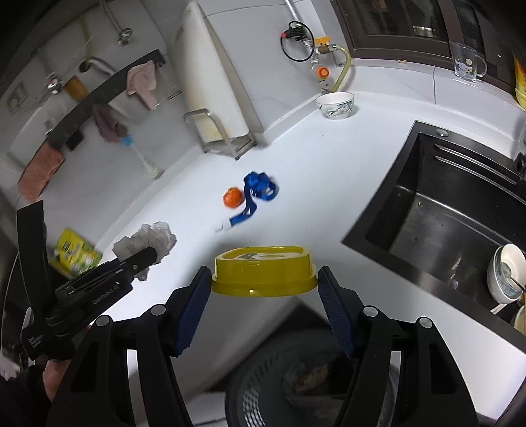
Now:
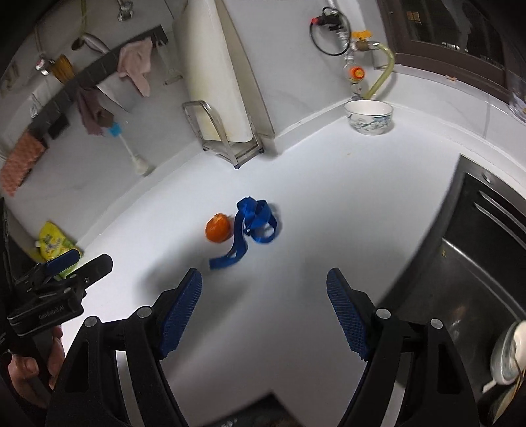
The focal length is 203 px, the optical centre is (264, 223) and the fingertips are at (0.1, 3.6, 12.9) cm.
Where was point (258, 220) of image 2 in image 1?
[261, 184]
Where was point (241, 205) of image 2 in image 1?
[246, 178]
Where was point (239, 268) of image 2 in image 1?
[254, 220]
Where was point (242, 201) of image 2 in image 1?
[247, 176]
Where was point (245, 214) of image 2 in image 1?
[251, 184]
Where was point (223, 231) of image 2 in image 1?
[237, 198]
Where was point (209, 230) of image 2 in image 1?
[226, 199]
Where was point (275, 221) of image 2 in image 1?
[273, 185]
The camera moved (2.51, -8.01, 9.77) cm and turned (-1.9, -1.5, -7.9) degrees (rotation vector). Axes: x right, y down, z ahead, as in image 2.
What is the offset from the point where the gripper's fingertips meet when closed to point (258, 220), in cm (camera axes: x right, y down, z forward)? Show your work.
Same point in image 1: (261, 184)
Lens distortion: small
Corrected for the turn = (261, 184) rotated by (1.9, 1.5, 7.9) degrees = (272, 177)
Parallax in y = 177 - 220 = -43 px
Pixels from centre = 177 - 223 = -46 px
Depth = (focal length * move down - pixels from centre * move ahead) / parallax = (203 * (-8.01) - (-46) * 9.77) / (-43) = (-1626.03 - (-449.42)) / (-43) = -1176.61 / (-43) = 27.4 cm
Right of the camera = (x - centre x) * depth / focal length = (258 - 264) * 27.4 / 203 = -0.8 cm
Down from the camera = (y - centre y) * depth / focal length = (220 - 223) * 27.4 / 203 = -0.4 cm
Offset = (right, down, depth) - fingertips = (-0.8, -0.4, 27.4) - (0.1, 3.6, 12.9) = (-0.9, -4.0, 14.5) cm
Would closing now pinch that exact spot? no
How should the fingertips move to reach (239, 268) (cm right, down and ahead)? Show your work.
Same point in image 1: (254, 220)
Lens distortion: small
Corrected for the turn = (254, 220) rotated by (1.9, 1.5, 7.9) degrees = (260, 212)
Parallax in y = 212 - 268 = -56 px
Pixels from centre = 212 - 223 = -11 px
Depth = (focal length * move down - pixels from centre * move ahead) / parallax = (203 * (-8.01) - (-11) * 9.77) / (-56) = (-1626.03 - (-107.47)) / (-56) = -1518.56 / (-56) = 27.1 cm
Right of the camera = (x - centre x) * depth / focal length = (239 - 264) * 27.1 / 203 = -3.3 cm
Down from the camera = (y - centre y) * depth / focal length = (268 - 223) * 27.1 / 203 = 6.0 cm
Offset = (right, down, depth) - fingertips = (-3.3, 6.0, 27.1) - (0.1, 3.6, 12.9) = (-3.4, 2.4, 14.2) cm
Would closing now pinch that exact spot? no
